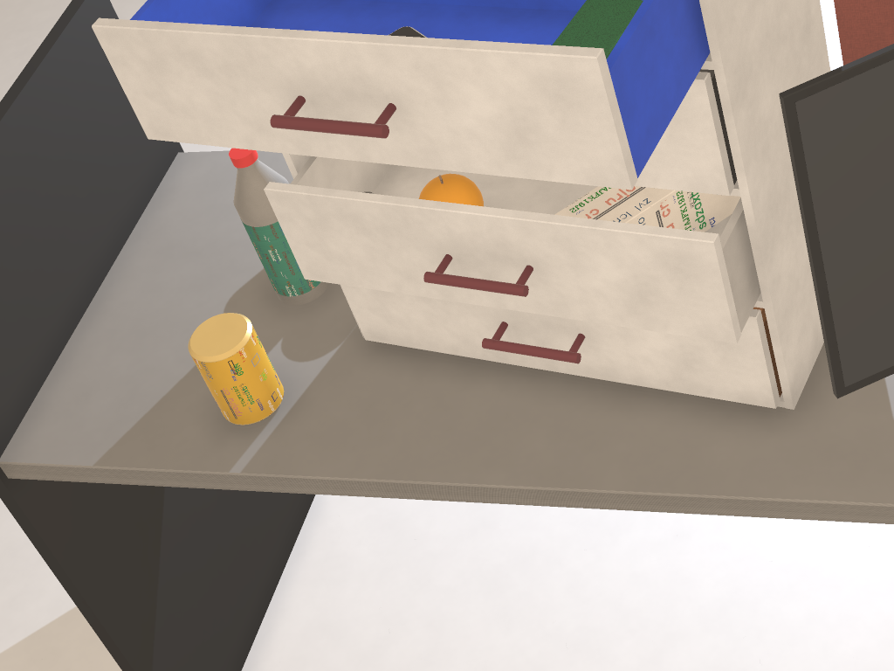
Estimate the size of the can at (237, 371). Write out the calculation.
True size ≈ 12.6 cm
Edges: (210, 318), (261, 419)
Size in the image = √((261 − 210)² + (419 − 318)²) = 113 px
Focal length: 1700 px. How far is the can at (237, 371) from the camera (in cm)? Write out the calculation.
Depth = focal length × true size ÷ size in the image = 1700 × 12.6 ÷ 113 = 189.6 cm
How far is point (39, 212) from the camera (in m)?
2.036
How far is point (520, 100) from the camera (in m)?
1.302
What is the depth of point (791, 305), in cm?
163.8
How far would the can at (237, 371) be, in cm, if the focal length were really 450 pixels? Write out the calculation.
Depth = focal length × true size ÷ size in the image = 450 × 12.6 ÷ 113 = 50.2 cm
